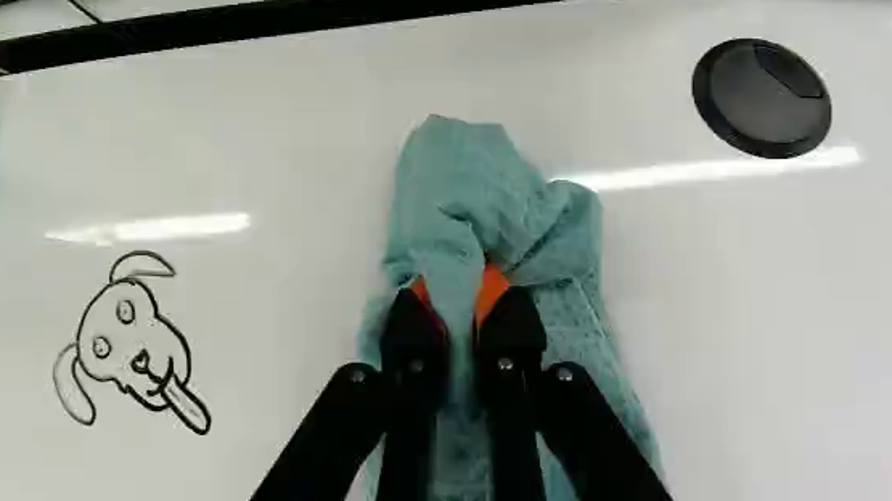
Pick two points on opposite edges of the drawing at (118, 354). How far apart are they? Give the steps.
True span ≈ 7.6 cm
Endpoints: (52, 371), (185, 338)
Span in the image = √((185 − 52)² + (371 − 338)²) = 137 px
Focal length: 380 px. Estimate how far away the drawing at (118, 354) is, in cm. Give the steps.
Distance from the camera = focal length × true span / span in the image = 380 × 7.6 / 137 = 21.1 cm
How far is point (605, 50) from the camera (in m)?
0.261
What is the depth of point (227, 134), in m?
0.242
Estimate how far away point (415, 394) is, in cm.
11.7
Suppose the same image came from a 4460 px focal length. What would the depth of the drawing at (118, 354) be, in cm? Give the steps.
Distance from the camera = focal length × true span / span in the image = 4460 × 7.6 / 137 = 247.4 cm
